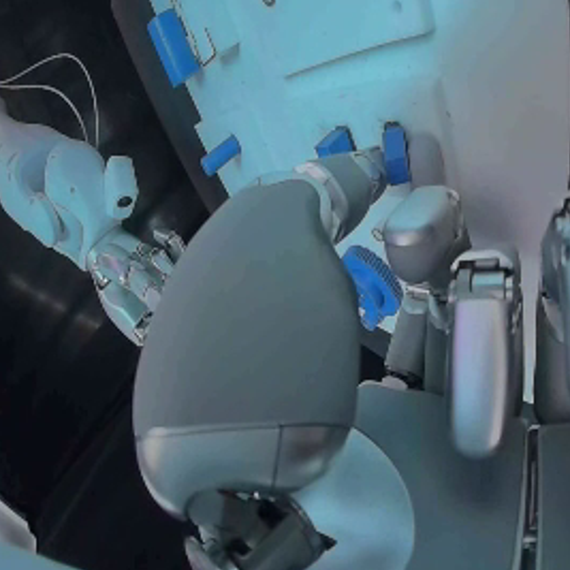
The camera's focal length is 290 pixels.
<question>i need the depth for pixel column 351, row 16
[m] Roughly is fine.</question>
<answer>About 0.10 m.</answer>
<question>At what distance from the camera does pixel column 231, row 22 appear in m? Roughly is fine.</question>
<answer>About 0.18 m.</answer>
<question>How far away from the viewer does pixel column 208, row 41 sit in m? Roughly is fine.</question>
<answer>About 0.18 m.</answer>
<question>Camera-wise, pixel column 184, row 67 or pixel column 442, row 86, which is closer?</question>
<answer>Pixel column 442, row 86.</answer>
